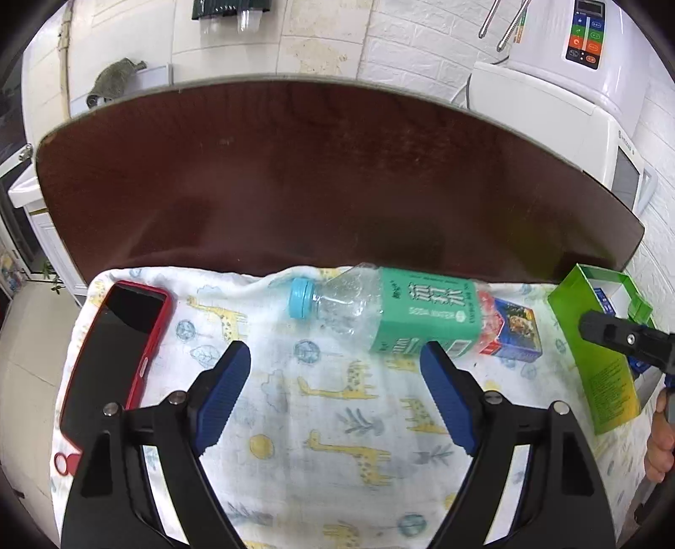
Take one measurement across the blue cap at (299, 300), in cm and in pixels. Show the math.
Real span ≈ 3.0 cm
Edges: (297, 318), (304, 277)
Span in pixels = √((304 - 297)² + (318 - 277)²) = 42 px
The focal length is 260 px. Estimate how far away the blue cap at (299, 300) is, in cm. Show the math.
Distance = focal length × real span / span in pixels = 260 × 3.0 / 42 = 18.6 cm
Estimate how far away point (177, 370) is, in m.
0.158
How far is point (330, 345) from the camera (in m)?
0.195
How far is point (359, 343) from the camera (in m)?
0.177
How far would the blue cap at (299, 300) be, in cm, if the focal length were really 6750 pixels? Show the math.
Distance = focal length × real span / span in pixels = 6750 × 3.0 / 42 = 482.1 cm
